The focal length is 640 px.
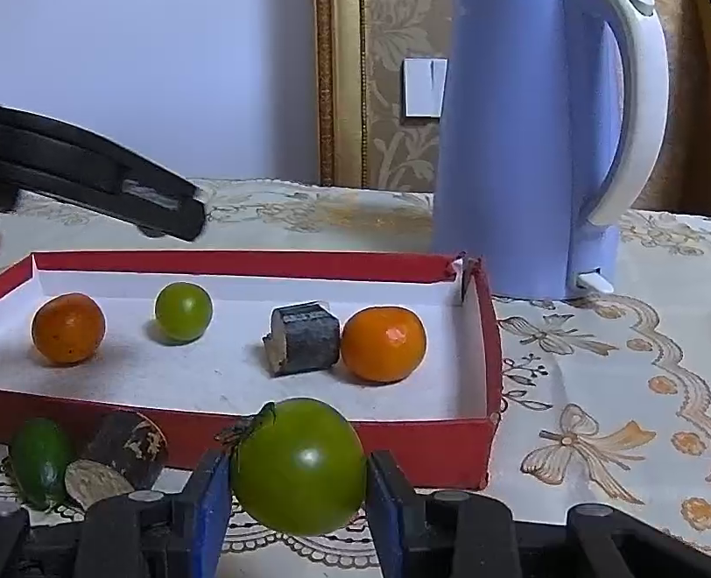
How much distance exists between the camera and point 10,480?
257 millimetres

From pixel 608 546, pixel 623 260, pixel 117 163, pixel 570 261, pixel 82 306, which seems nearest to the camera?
pixel 608 546

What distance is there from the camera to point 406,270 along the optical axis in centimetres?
42.6

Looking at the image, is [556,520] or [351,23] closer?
[556,520]

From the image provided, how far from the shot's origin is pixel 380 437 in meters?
0.252

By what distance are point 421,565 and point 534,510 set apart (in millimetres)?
176

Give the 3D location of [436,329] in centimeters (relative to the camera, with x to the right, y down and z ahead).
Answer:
(4.9, 2.4, 39.7)

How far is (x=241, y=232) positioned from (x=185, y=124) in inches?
21.20

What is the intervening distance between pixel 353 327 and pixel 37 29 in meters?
0.955

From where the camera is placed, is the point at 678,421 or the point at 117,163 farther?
the point at 678,421

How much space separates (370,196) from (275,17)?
465mm

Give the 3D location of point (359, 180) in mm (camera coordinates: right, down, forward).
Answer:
(7, -164, 992)

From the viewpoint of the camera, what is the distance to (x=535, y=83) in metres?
0.409

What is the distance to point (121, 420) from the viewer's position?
24.9 centimetres

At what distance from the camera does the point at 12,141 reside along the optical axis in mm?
151

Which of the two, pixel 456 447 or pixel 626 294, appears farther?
pixel 626 294

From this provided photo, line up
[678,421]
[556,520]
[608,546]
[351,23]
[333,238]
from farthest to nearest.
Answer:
[351,23], [333,238], [678,421], [556,520], [608,546]

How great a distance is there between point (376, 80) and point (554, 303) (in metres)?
0.606

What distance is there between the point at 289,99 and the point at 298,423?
976 millimetres

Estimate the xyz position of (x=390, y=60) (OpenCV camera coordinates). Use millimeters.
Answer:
(57, -341, 943)

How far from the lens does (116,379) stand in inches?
13.37

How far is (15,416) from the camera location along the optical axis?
0.882 feet

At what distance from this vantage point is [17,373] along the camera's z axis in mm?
344
